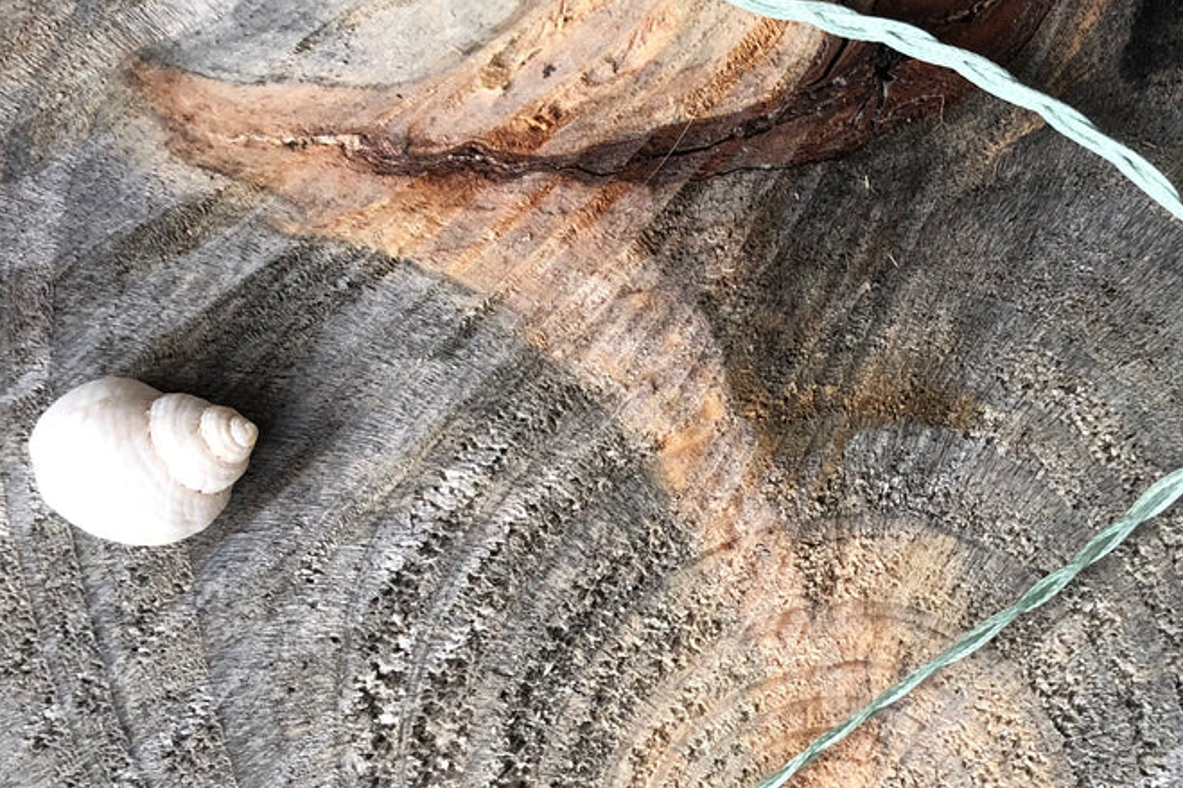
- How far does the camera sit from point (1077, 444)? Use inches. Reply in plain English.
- Maybe 5.9 inches.
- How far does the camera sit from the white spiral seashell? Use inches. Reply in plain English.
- Maybe 5.6 inches.
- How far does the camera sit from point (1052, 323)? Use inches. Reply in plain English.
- Maybe 5.9 inches.
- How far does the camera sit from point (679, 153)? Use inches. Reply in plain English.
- Maybe 5.9 inches.
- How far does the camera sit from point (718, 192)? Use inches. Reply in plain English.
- Maybe 5.9 inches.
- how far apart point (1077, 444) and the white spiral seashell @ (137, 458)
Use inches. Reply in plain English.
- Estimated: 2.8 inches.
